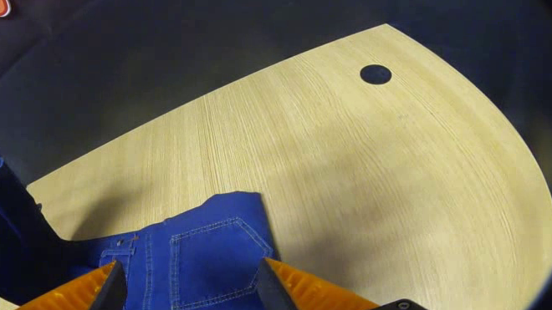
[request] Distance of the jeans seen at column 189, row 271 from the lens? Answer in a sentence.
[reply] Measured from the camera, the jeans seen at column 189, row 271 is 26.3 centimetres away.
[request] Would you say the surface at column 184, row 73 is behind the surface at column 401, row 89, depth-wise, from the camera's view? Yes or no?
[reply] Yes
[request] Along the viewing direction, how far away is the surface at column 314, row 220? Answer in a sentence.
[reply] In camera coordinates, the surface at column 314, row 220 has a depth of 29.1 centimetres.
